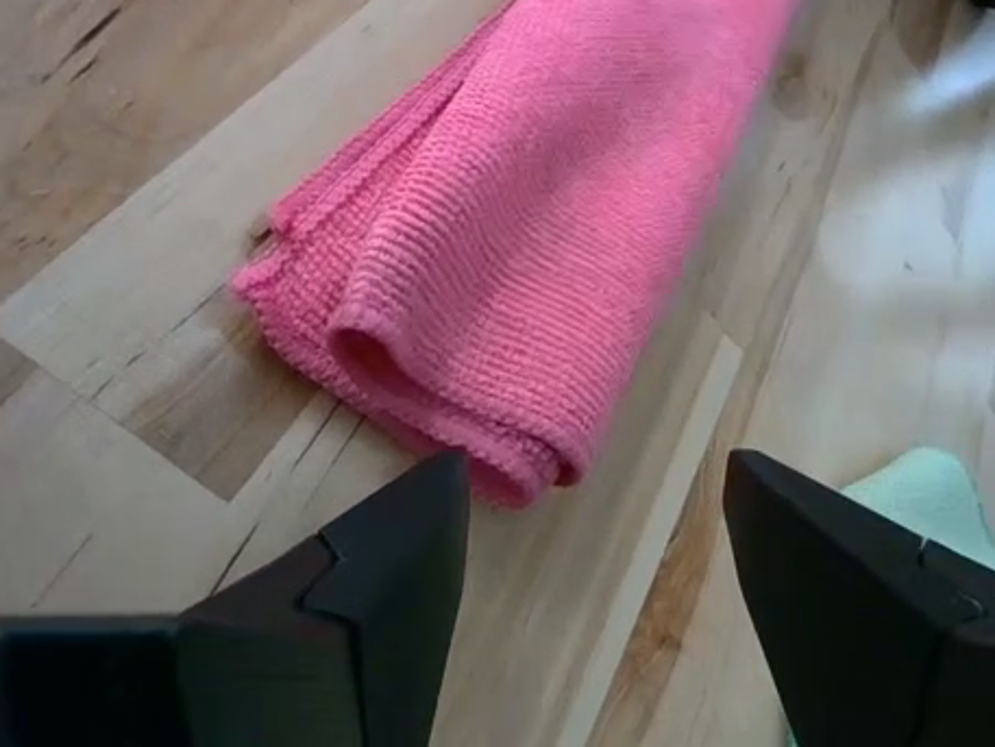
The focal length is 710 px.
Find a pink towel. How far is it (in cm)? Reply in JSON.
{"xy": [458, 286], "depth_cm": 13.0}
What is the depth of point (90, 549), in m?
0.103
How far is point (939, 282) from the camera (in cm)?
29.0
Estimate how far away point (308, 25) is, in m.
0.142
